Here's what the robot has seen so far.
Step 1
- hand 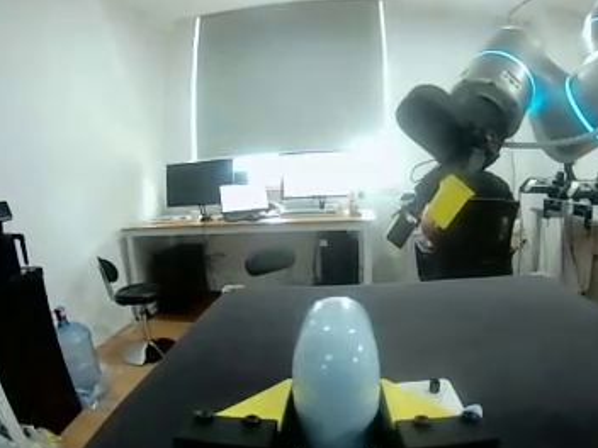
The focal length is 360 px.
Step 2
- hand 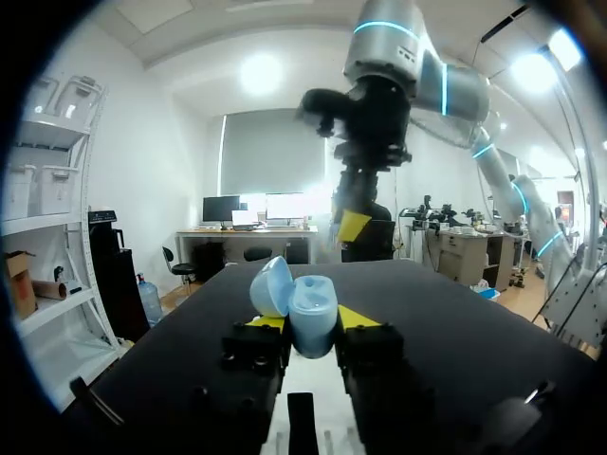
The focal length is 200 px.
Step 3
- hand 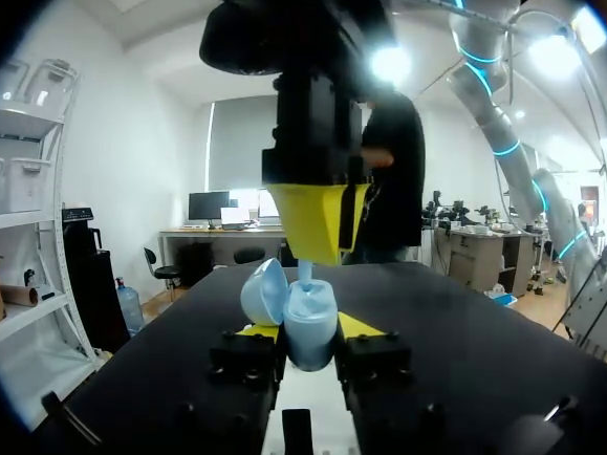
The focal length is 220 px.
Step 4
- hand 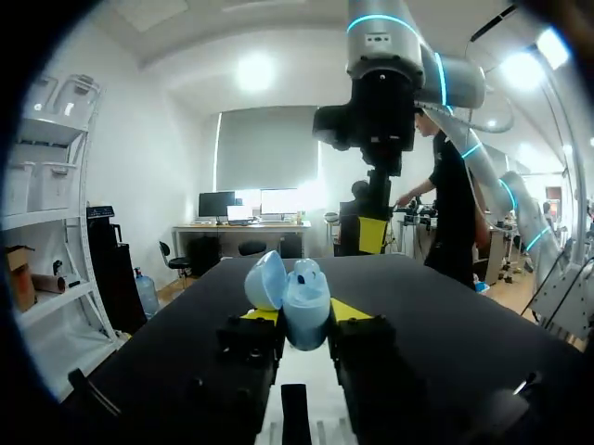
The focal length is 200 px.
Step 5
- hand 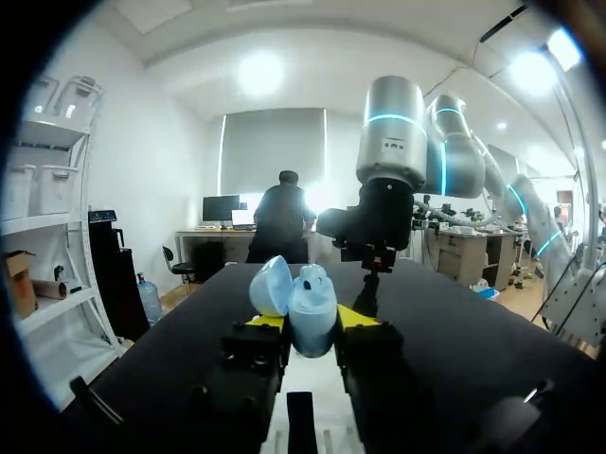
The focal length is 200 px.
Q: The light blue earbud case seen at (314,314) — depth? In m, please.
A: about 0.10m
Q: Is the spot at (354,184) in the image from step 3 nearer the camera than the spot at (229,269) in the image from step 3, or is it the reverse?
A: the spot at (354,184) in the image from step 3
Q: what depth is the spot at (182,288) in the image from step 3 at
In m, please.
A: about 2.21m
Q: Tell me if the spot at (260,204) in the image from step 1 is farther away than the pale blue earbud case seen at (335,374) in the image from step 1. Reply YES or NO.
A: YES
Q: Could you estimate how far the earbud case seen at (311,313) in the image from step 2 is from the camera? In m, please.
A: about 0.10m
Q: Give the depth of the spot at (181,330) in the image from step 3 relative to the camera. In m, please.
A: about 0.29m
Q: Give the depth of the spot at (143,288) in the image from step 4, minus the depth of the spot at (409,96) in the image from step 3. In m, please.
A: -1.20m
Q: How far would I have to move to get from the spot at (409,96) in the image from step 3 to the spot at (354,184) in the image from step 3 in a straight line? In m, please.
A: about 3.14m
